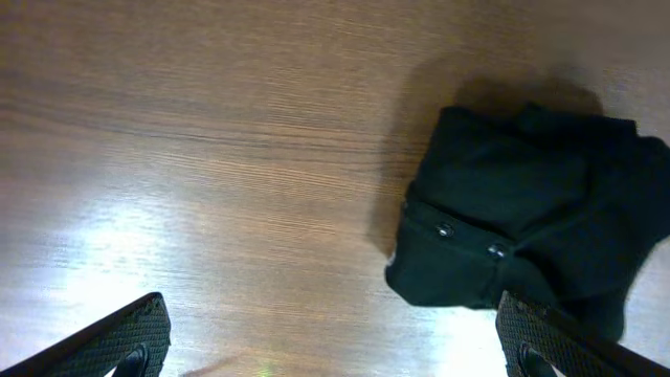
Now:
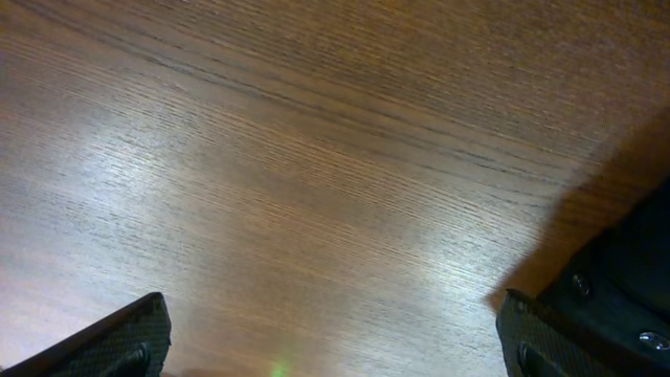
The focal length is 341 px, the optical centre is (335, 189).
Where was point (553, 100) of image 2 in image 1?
[352, 103]
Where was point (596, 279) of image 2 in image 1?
[414, 203]
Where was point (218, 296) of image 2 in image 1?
[191, 295]
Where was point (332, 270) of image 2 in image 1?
[264, 250]
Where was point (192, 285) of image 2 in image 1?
[170, 290]
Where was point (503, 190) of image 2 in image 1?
[349, 164]
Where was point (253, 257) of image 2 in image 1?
[208, 253]
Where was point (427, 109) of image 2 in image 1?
[285, 124]
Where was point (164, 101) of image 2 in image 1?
[129, 155]
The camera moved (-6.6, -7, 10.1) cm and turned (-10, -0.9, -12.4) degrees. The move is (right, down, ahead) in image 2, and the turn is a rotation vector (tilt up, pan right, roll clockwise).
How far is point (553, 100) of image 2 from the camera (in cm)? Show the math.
Same point in image 1: (352, 103)
Lens distortion: small
Without the rotation = (352, 103) rotated by (10, 0.9, 12.4) degrees = (384, 43)
Parallax in x = 384 - 553 = -169 px
Pixels from centre = 384 - 335 = 49 px
Depth = (focal length * move right - pixels from centre * move ahead) / parallax = (341 * (-6.6) - 49 * 10.1) / (-169) = (-2250.6 - 494.9) / (-169) = -2745.5 / (-169) = 16.2 cm
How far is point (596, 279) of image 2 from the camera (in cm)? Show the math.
Same point in image 1: (414, 203)
Lens distortion: small
Without the rotation = (414, 203) rotated by (10, 0.9, 12.4) degrees = (422, 161)
Parallax in x = 422 - 596 = -174 px
Pixels from centre = 422 - 335 = 87 px
Depth = (focal length * move right - pixels from centre * move ahead) / parallax = (341 * (-6.6) - 87 * 10.1) / (-174) = (-2250.6 - 878.7) / (-174) = -3129.3 / (-174) = 18.0 cm
